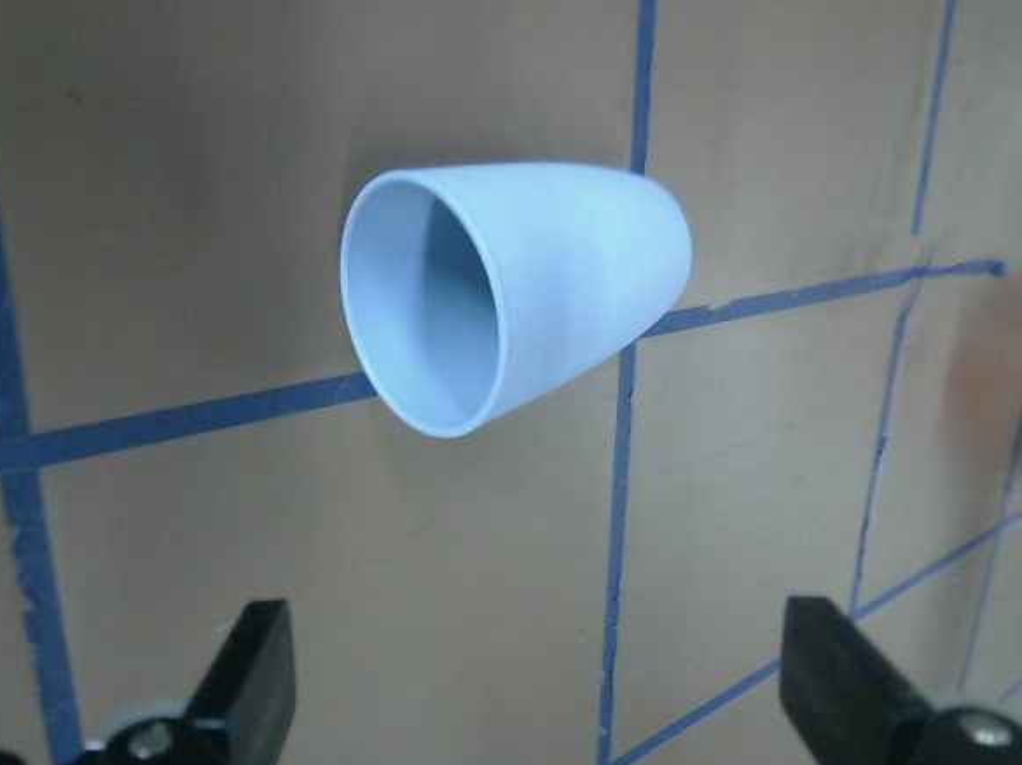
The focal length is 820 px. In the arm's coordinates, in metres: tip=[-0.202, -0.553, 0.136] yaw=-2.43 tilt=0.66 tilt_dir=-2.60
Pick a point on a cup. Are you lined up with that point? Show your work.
Cup: pixel (500, 278)
Spot straight below the gripper: (262, 436)
Offset right in the image ≈ 0.046 m
Offset up in the image ≈ 0.054 m
Image right, in the arm's axes = (cos(yaw), sin(yaw)) = (cos(-2.43), sin(-2.43)) = (-0.757, -0.653)
Image up, in the arm's axes = (-sin(yaw), cos(yaw)) = (0.653, -0.757)
Move = offset right × image right + offset up × image up = 0.046 × (-0.757, -0.653) + 0.054 × (0.653, -0.757) = (0.000, -0.071) m
Target = tip + move = (-0.202, -0.553) + (0.000, -0.071) = (-0.202, -0.624) m
Length of the move = √(0.000² + (-0.071)²) = 0.071 m
Lined up (within 0.02 m)? 0.071 ≥ 0.02, so no
